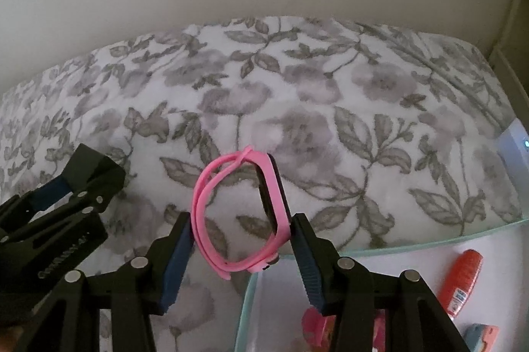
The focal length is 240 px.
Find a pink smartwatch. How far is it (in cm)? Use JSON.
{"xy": [270, 186], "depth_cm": 11.3}
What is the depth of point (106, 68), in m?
0.311
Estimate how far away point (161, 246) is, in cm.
8.7
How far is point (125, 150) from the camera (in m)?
0.219
